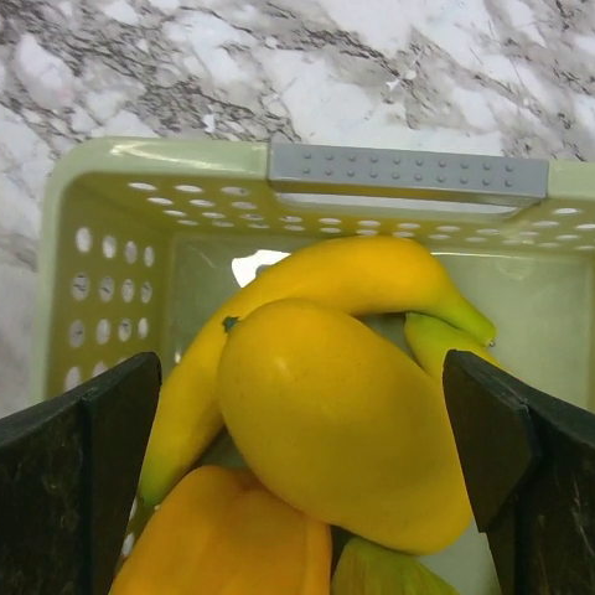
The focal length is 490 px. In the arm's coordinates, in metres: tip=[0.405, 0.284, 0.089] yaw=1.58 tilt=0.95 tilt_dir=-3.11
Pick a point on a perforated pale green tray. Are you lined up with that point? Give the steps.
Perforated pale green tray: pixel (589, 259)
Going straight down, the gripper lands at: (301, 359)
Error right in the image: about 0.123 m
Error up in the image: about 0.040 m
Image right, in the arm's axes = (cos(yaw), sin(yaw)) = (cos(1.58), sin(1.58)) = (-0.009, 1.000)
Image up, in the arm's axes = (-sin(yaw), cos(yaw)) = (-1.000, -0.009)
Move = error right * image right + error up * image up = 0.123 * (-0.009, 1.000) + 0.040 * (-1.000, -0.009) = (-0.041, 0.123) m
Target = tip + move = (0.405, 0.284) + (-0.041, 0.123) = (0.364, 0.407) m
Length of the move = sqrt((-0.041)^2 + 0.123^2) = 0.130 m
Lined up (within 0.02 m)? 0.130 >= 0.02, so no
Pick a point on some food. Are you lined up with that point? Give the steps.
Food: pixel (220, 536)
Going straight down, the gripper lands at: (301, 359)
Error right in the image: about -0.028 m
Error up in the image: about -0.058 m
Image right, in the arm's axes = (cos(yaw), sin(yaw)) = (cos(1.58), sin(1.58)) = (-0.009, 1.000)
Image up, in the arm's axes = (-sin(yaw), cos(yaw)) = (-1.000, -0.009)
Move = error right * image right + error up * image up = -0.028 * (-0.009, 1.000) + (-0.058) * (-1.000, -0.009) = (0.058, -0.027) m
Target = tip + move = (0.405, 0.284) + (0.058, -0.027) = (0.463, 0.257) m
Length of the move = sqrt(0.058^2 + (-0.027)^2) = 0.064 m
Lined up (within 0.02 m)? 0.064 >= 0.02, so no
